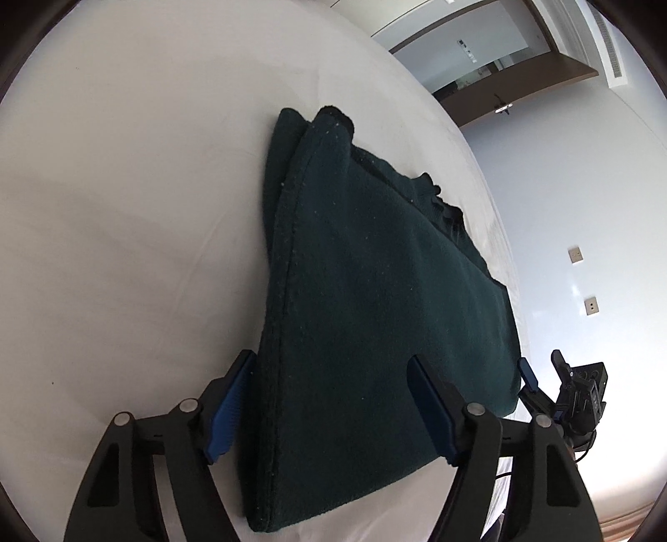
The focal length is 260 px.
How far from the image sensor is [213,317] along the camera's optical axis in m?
0.09

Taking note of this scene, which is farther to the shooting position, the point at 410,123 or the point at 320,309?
the point at 410,123

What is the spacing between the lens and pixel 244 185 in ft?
0.38

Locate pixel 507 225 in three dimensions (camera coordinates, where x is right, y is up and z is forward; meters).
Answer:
(1.192, 0.445, 1.416)

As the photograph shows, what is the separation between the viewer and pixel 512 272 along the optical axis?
0.62 m

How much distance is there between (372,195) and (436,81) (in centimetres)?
398.7

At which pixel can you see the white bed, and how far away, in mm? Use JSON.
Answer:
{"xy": [125, 209], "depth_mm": 72}

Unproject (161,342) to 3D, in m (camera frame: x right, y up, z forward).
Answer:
(-0.059, -0.018, 0.073)

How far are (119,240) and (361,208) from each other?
134 millimetres

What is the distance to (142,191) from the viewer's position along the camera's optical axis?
0.08 meters

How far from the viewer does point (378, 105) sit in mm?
292

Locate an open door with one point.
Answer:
(500, 84)

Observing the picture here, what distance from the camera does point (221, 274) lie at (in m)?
0.10

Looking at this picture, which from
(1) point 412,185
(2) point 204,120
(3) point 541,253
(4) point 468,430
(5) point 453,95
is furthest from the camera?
(5) point 453,95

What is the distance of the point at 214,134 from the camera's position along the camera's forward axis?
0.354 ft

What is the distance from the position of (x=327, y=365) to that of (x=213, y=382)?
0.169 ft

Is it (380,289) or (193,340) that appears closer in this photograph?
(193,340)

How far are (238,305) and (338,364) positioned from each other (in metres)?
0.05

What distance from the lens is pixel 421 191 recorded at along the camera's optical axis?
251mm

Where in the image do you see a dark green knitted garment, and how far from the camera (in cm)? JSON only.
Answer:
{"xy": [375, 317], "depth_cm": 13.8}
